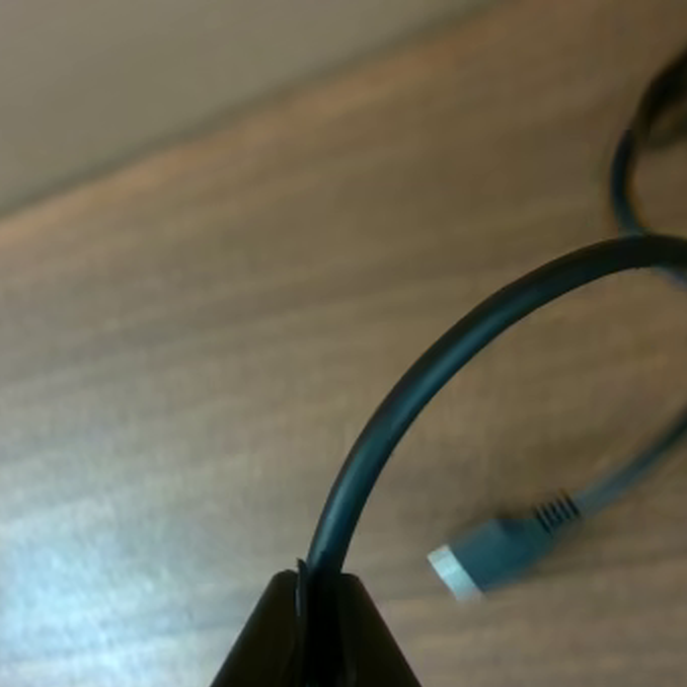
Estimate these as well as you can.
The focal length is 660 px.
In real life, the plug at (491,556) is about 55mm long.
The plug at (491,556) is approximately 21mm in width.
